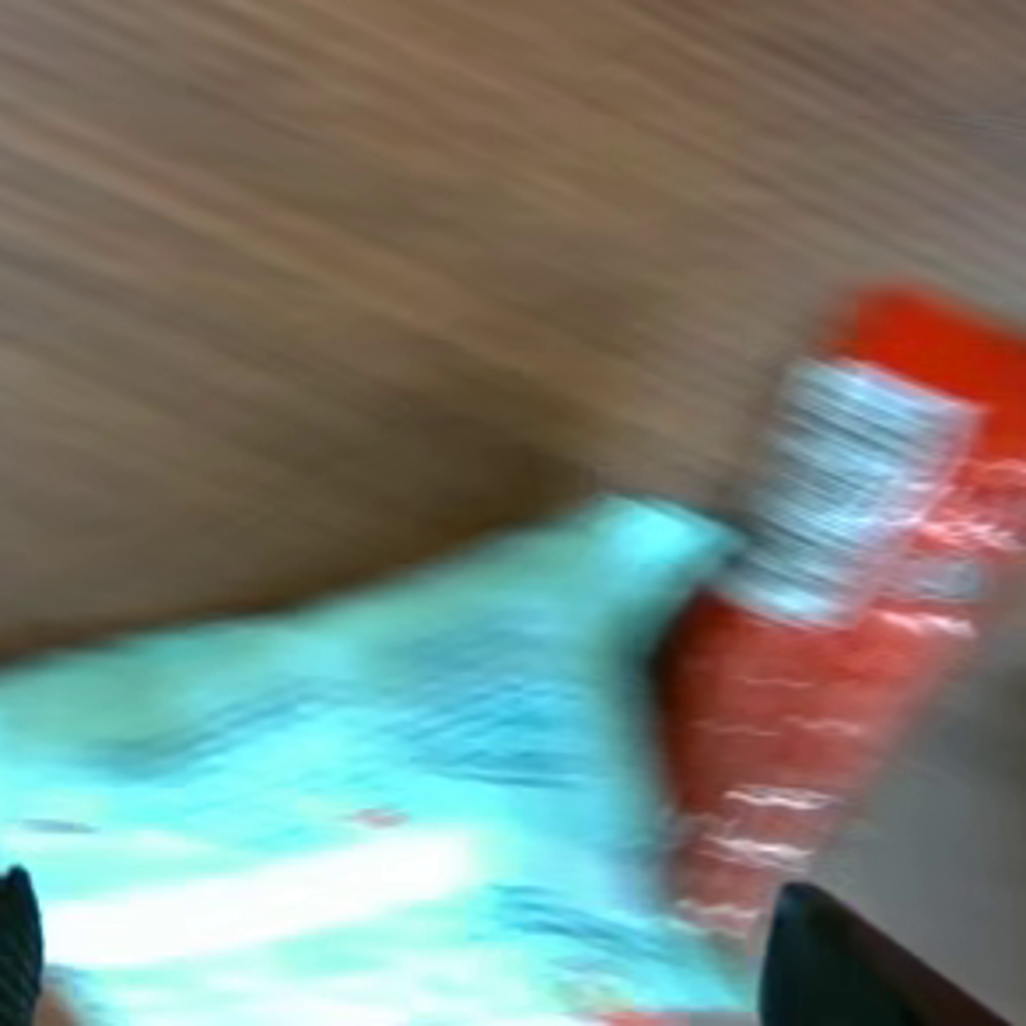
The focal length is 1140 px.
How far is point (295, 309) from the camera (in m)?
0.142
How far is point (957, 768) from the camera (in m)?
0.174
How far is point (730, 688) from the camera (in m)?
0.165
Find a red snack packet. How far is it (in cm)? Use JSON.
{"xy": [950, 421], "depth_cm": 14.2}
